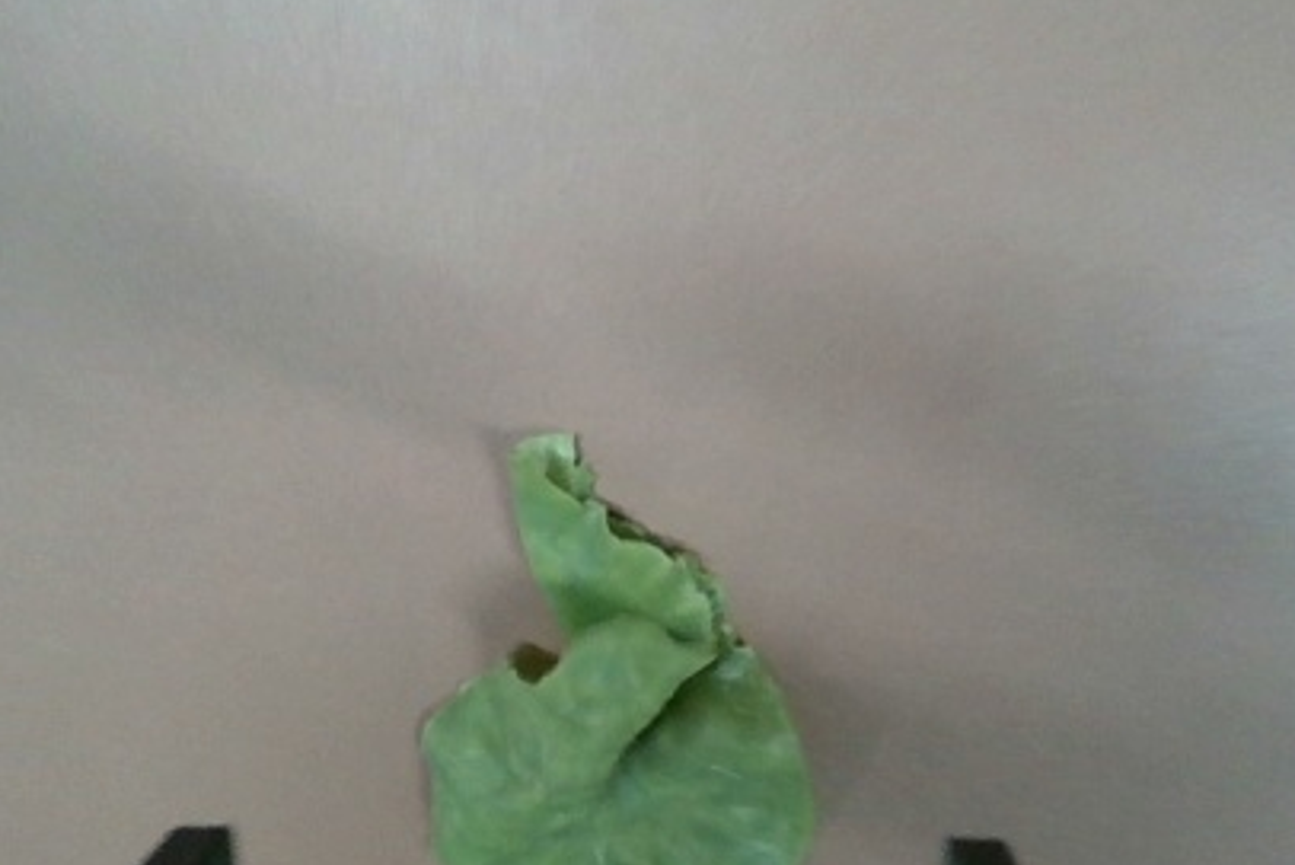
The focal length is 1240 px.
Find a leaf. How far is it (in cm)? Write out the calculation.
Pixel: (614, 774)
Opposite edges: (480, 678), (811, 784)
Size in pixels = sqrt((811 - 480)^2 + (784 - 678)^2) = 348 px
Actual size ≈ 8.7 cm
Distance from the camera = focal length * actual size / size in pixels = 1240 * 8.7 / 348 = 31.0 cm
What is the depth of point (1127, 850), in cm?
32.1
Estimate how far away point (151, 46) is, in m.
0.286
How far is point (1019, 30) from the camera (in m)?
0.275
